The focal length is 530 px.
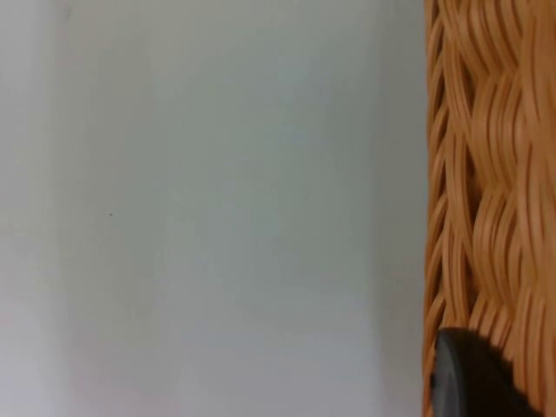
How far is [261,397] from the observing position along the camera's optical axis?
285 millimetres

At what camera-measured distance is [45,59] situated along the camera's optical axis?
265mm

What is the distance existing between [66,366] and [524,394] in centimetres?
21.3

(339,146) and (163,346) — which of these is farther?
(339,146)

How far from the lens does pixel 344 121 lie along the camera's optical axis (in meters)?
0.317

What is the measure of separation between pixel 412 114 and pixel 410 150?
0.076 ft

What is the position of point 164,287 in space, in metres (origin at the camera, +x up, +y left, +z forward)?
(-0.036, 0.060, 0.273)

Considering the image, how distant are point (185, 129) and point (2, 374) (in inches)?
5.77

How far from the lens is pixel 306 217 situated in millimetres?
303

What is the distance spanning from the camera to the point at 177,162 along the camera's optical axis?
28.2 centimetres

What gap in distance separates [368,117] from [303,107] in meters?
0.042

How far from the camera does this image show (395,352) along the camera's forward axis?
0.314 metres

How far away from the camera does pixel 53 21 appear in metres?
0.268

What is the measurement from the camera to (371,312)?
0.311m

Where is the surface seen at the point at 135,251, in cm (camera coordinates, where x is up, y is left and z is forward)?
(-1.7, 7.4, 27.0)

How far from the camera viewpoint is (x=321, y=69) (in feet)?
1.033

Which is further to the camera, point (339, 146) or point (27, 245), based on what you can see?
point (339, 146)

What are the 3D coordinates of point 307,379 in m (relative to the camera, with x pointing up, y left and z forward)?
(-0.089, -0.015, 0.294)

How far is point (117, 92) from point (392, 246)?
6.96 inches

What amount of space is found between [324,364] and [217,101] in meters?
0.157
